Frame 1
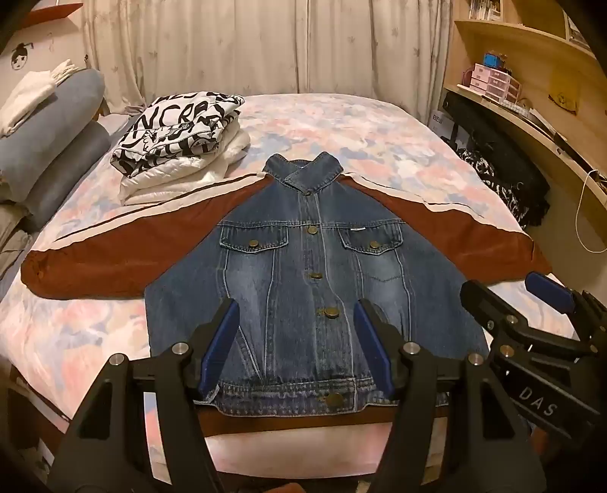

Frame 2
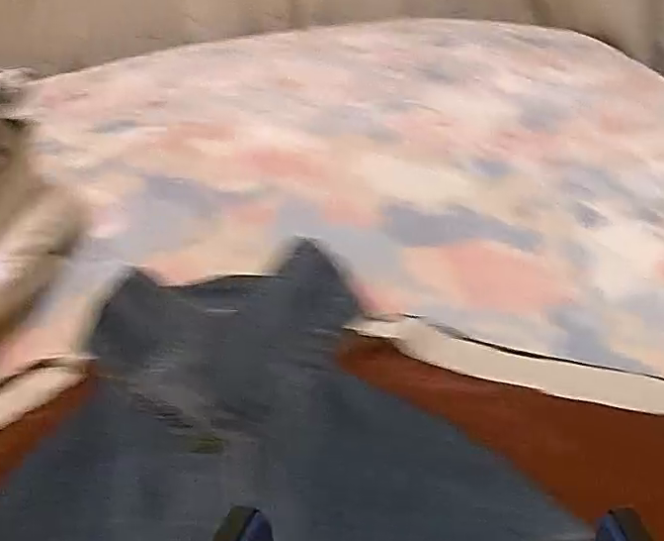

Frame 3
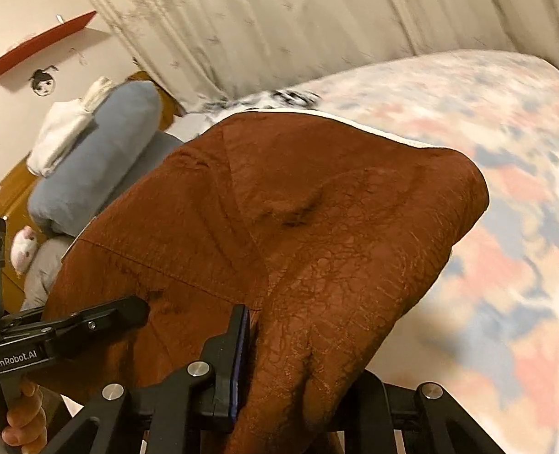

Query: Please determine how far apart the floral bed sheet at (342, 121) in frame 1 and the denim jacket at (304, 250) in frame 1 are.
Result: Best guess: 0.687 m.
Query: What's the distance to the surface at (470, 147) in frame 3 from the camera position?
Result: Somewhere near 0.426 m.
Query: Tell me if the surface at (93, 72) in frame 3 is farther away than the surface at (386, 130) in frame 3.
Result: Yes
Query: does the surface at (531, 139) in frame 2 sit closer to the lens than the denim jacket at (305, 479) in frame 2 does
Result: No
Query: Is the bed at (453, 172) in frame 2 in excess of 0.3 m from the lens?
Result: Yes
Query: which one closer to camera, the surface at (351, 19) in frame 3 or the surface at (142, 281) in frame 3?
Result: the surface at (142, 281) in frame 3
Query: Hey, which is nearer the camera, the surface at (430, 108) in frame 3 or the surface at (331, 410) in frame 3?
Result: The nearer one is the surface at (331, 410) in frame 3.
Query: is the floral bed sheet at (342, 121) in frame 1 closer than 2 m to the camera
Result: Yes
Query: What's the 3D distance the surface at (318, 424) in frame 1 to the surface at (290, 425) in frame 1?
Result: That's roughly 0.031 m.
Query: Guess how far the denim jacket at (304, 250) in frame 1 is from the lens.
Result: The denim jacket at (304, 250) in frame 1 sits about 0.391 m away.
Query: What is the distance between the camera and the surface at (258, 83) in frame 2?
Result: Estimated at 0.814 m.
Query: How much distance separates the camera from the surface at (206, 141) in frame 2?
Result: Close to 0.654 m.
